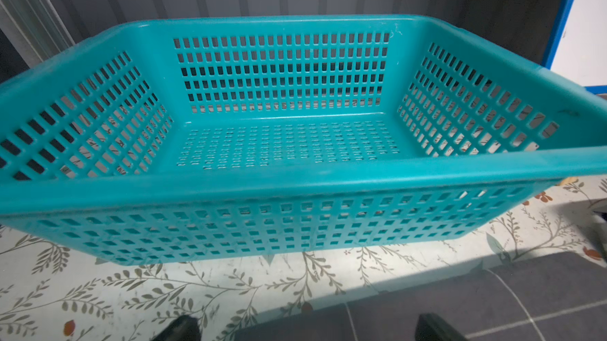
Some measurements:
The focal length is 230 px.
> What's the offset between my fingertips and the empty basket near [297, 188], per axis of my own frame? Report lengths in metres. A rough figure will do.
The move is 0.00 m to the left, 0.05 m up and 0.01 m forward.
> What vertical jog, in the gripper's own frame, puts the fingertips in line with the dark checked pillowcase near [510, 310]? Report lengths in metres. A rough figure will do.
The up/down move of the end effector in its own frame that lines it up with the dark checked pillowcase near [510, 310] is 0.03 m down.
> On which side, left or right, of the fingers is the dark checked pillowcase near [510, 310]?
For the dark checked pillowcase near [510, 310], it's right.
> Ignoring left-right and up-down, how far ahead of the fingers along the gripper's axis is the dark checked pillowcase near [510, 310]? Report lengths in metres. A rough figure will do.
0.03 m forward.
